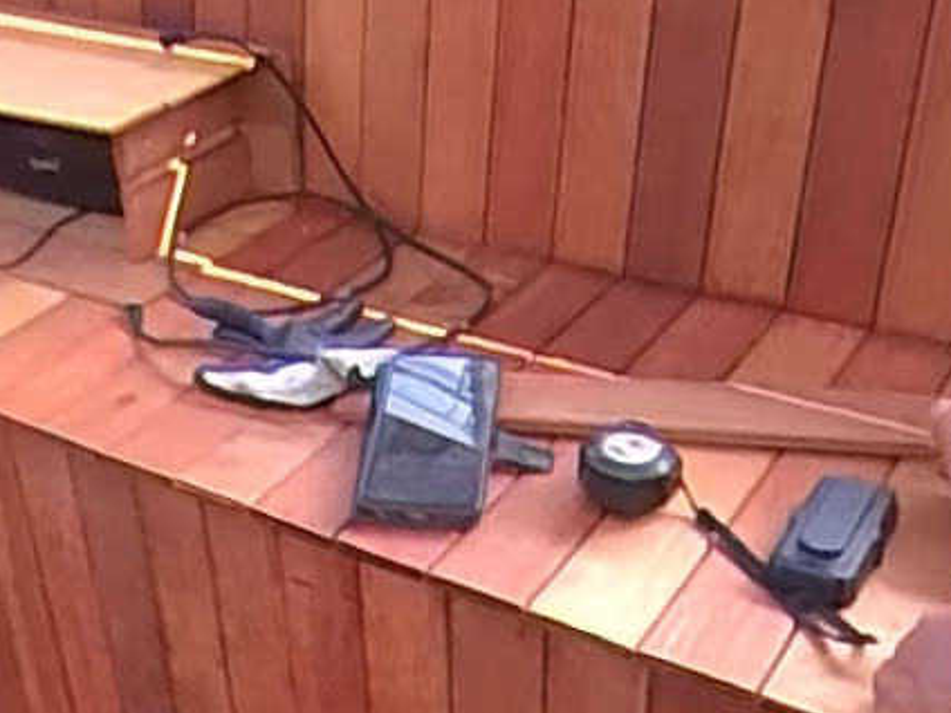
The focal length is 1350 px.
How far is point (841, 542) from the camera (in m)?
0.771
